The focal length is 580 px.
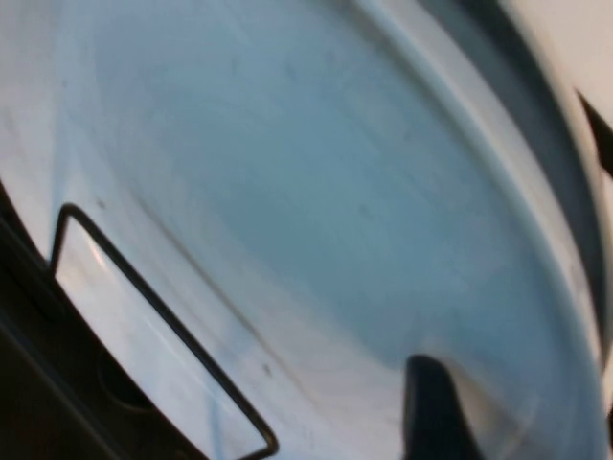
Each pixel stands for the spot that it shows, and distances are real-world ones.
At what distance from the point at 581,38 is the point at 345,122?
0.309ft

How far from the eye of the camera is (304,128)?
0.117 metres

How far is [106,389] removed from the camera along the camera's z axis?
25.0 centimetres

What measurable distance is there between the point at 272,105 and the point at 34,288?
17.3cm

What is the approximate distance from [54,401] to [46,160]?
0.103m

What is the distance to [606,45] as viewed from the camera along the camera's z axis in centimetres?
16.1

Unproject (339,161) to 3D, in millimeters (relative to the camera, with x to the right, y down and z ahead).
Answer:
(8, -15, 116)

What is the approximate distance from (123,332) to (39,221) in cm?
5.1

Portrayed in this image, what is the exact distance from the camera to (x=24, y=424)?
0.233 m

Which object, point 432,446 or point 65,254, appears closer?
point 432,446

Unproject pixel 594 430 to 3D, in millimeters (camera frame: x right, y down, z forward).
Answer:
(58, 38, 115)

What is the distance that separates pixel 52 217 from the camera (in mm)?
216

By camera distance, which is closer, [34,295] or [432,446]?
[432,446]

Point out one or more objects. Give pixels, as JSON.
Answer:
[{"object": "plate", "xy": [288, 192]}]

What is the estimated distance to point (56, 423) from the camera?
0.783ft

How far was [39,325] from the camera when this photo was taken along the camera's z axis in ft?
0.812

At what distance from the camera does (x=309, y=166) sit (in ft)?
0.400
